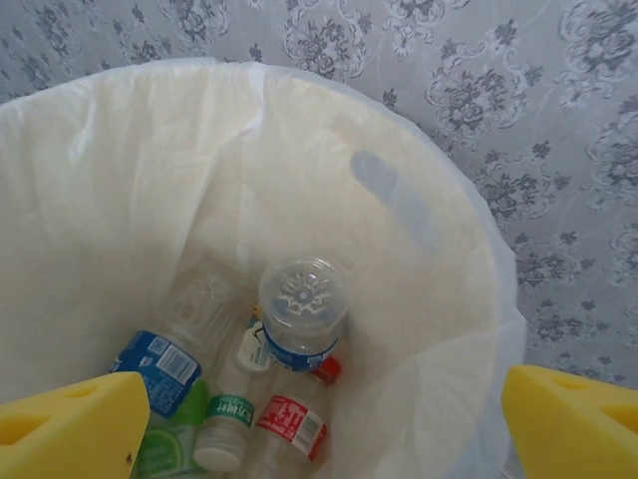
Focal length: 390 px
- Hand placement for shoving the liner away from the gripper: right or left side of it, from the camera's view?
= right
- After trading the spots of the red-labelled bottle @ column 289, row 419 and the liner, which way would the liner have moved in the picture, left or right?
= right
